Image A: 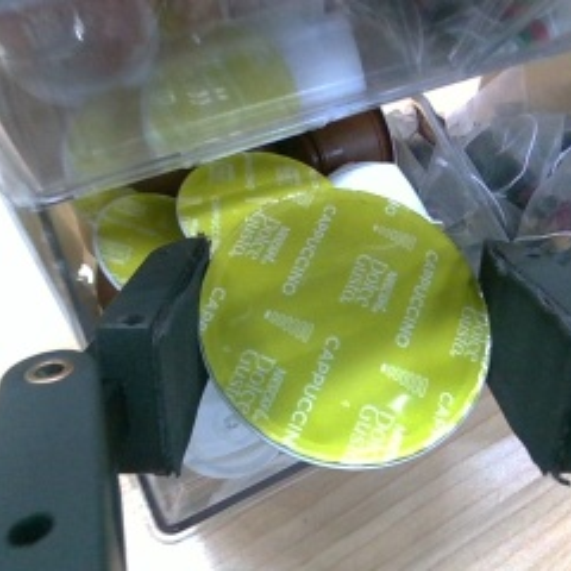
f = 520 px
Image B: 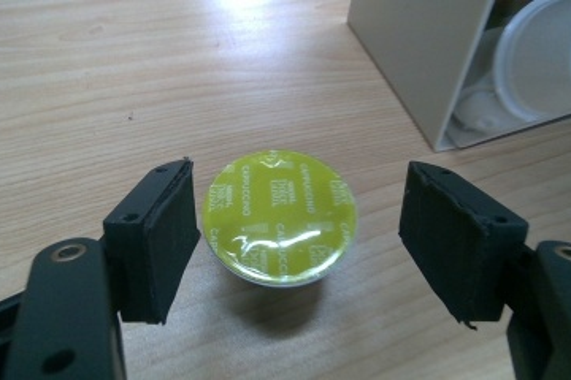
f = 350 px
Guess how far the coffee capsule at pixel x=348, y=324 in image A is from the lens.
3.2 inches

